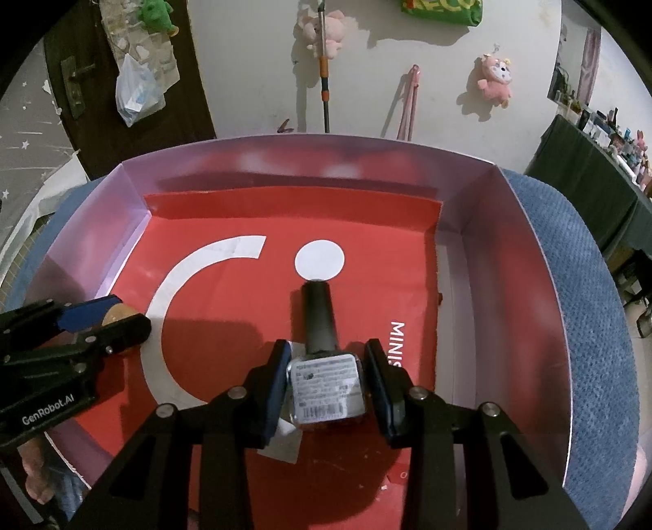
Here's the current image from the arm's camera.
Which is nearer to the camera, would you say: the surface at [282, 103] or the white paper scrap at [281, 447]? The white paper scrap at [281, 447].
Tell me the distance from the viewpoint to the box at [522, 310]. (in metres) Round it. 0.09 metres.
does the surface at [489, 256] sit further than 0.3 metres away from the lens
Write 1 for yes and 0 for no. 0
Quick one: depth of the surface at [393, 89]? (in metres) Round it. 0.85 metres.
